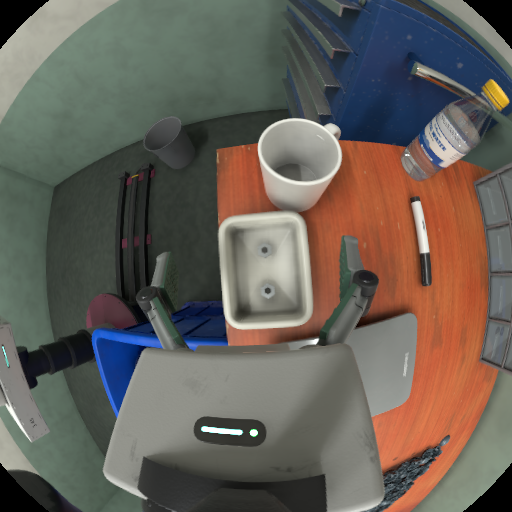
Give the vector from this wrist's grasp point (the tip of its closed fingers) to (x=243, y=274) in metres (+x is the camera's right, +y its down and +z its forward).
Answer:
(-0.015, 0.024, 0.092)

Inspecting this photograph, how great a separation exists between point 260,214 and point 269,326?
0.12m

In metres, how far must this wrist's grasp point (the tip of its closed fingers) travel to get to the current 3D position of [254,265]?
0.09

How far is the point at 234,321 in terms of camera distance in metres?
0.21

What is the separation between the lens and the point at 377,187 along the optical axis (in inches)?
9.62

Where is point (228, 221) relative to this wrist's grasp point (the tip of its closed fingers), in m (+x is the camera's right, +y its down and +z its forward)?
(-0.030, -0.039, 0.062)

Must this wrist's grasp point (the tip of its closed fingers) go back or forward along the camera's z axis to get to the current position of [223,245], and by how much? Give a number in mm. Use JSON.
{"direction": "forward", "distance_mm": 61}

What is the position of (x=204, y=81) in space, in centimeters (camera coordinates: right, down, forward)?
(-28.4, -96.2, 76.8)

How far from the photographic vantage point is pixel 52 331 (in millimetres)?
1163

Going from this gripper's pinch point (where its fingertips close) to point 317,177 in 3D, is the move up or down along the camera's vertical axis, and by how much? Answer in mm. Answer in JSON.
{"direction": "up", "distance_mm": 104}

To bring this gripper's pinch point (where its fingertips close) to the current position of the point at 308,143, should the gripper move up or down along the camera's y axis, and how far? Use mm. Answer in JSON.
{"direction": "up", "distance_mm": 129}

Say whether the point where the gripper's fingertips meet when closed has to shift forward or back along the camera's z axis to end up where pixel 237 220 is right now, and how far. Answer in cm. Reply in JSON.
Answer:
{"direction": "forward", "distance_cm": 6.1}

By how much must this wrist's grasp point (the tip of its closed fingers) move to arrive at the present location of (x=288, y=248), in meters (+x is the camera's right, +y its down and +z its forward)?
(0.042, -0.009, 0.089)

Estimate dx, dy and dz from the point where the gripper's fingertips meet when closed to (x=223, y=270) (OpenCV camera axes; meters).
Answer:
(-0.035, 0.016, 0.059)

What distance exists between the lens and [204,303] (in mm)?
1017

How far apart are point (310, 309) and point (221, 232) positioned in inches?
5.13

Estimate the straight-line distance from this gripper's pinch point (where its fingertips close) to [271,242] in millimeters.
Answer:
95

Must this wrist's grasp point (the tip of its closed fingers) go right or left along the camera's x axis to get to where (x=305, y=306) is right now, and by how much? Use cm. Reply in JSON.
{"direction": "right", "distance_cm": 5.5}

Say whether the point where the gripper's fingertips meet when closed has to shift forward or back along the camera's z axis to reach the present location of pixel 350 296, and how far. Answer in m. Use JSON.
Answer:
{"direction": "back", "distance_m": 0.068}

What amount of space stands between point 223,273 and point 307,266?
92 millimetres
